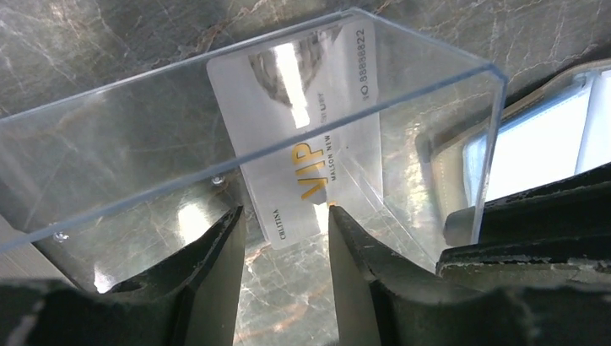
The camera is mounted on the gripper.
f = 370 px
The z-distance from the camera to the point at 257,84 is 120 mm.
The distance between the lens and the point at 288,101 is 125 mm.
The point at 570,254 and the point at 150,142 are 125 mm apart.
